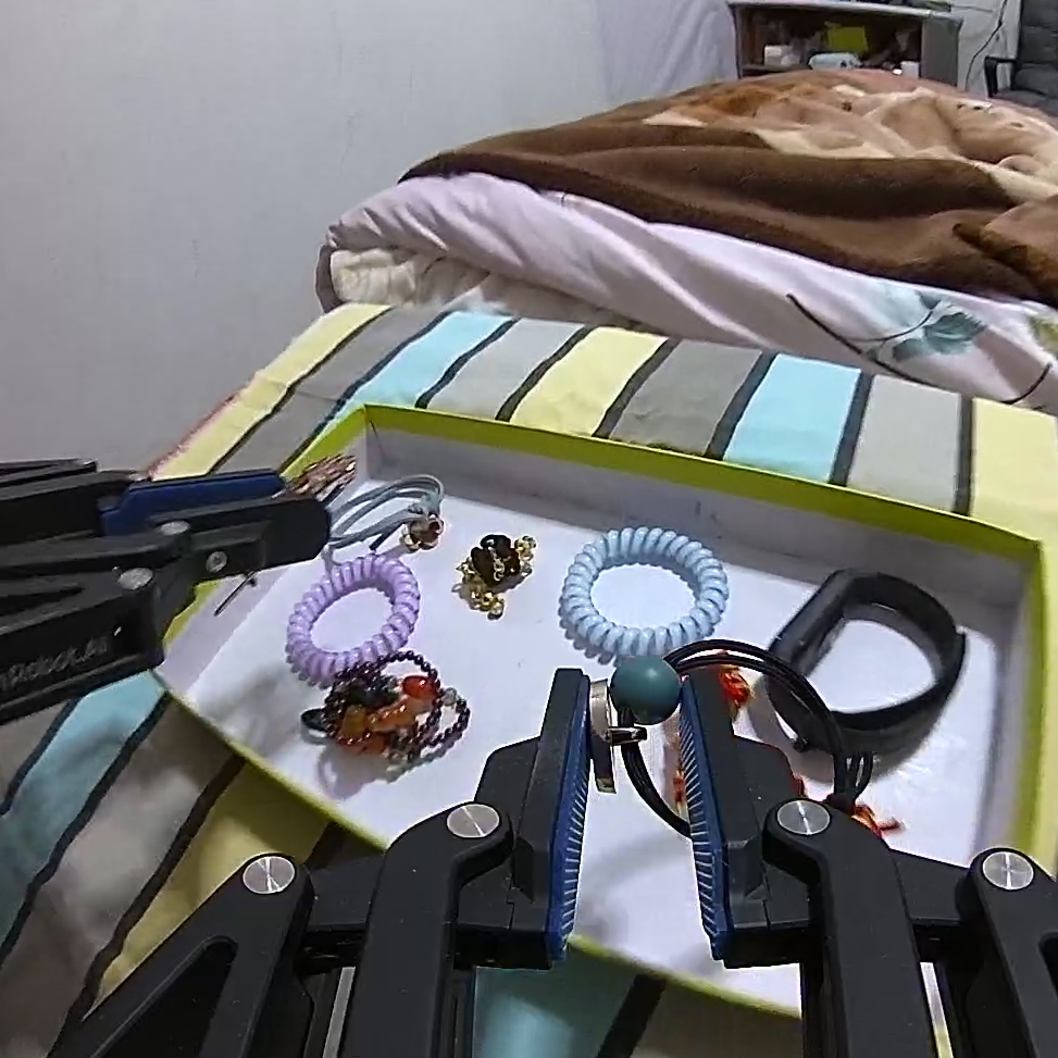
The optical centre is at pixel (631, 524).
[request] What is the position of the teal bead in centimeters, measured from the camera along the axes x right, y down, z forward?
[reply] (0.2, 2.8, 11.6)
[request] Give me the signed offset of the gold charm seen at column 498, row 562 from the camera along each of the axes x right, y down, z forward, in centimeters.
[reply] (-4.5, 1.3, 22.9)
